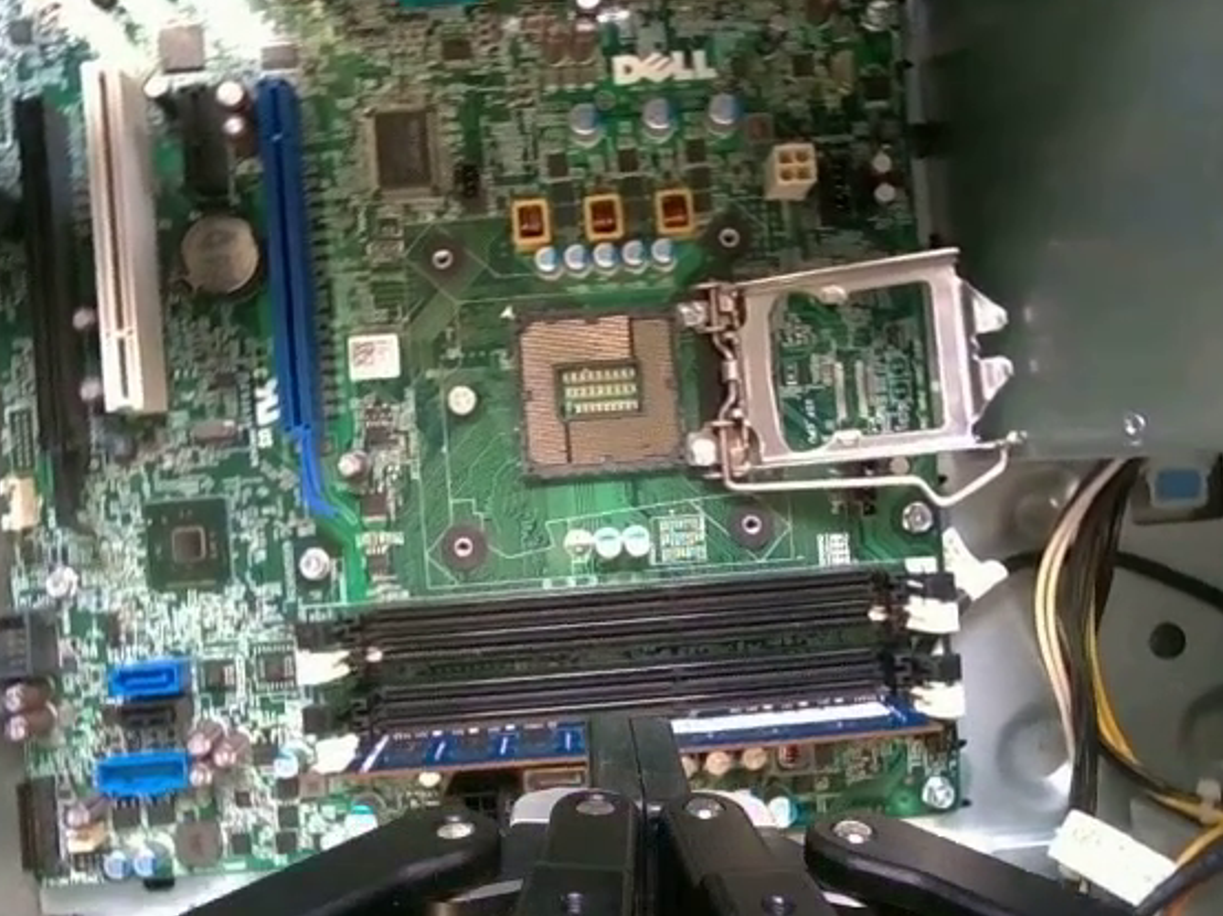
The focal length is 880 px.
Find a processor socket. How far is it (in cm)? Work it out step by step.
Pixel: (601, 389)
Edges: (595, 317), (605, 473)
Size in pixels = √((605 − 595)² + (473 − 317)²) = 156 px
Physical size ≈ 4.1 cm
Distance from the camera = focal length × physical size ÷ size in pixels = 880 × 4.1 ÷ 156 = 23.1 cm
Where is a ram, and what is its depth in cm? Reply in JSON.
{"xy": [541, 744], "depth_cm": 21.0}
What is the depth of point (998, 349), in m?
0.207
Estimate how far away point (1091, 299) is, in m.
0.173
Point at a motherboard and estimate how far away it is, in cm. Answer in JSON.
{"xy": [458, 402], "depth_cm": 22.6}
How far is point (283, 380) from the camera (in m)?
0.221
